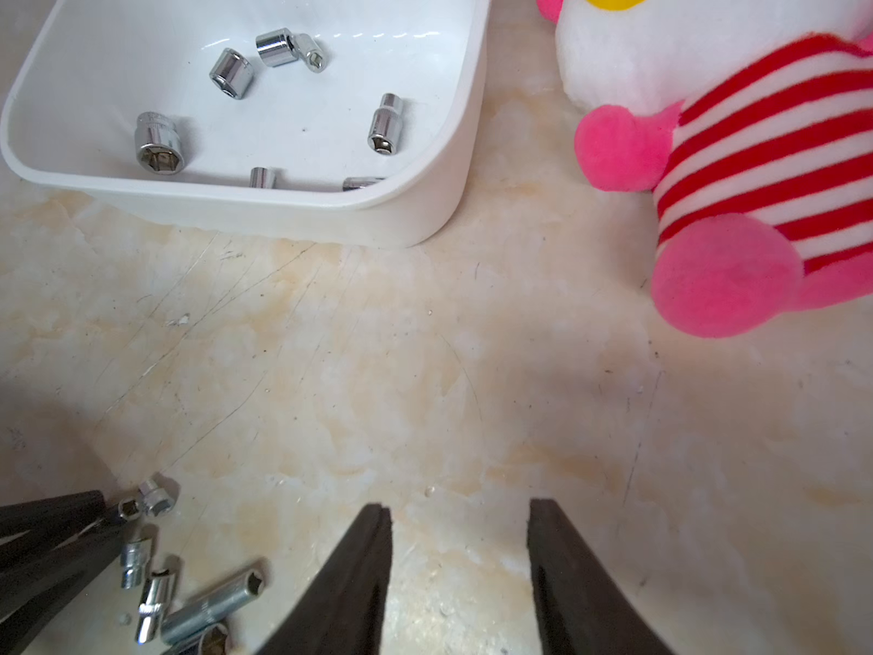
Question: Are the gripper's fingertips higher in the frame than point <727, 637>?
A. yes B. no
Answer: A. yes

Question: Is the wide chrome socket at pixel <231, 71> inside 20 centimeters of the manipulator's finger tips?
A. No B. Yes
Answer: A. No

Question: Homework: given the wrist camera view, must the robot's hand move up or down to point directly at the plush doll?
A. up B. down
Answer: A. up

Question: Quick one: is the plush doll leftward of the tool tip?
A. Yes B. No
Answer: B. No

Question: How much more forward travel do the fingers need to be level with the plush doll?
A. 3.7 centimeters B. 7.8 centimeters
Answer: B. 7.8 centimeters

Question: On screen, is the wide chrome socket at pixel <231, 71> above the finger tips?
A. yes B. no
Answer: A. yes

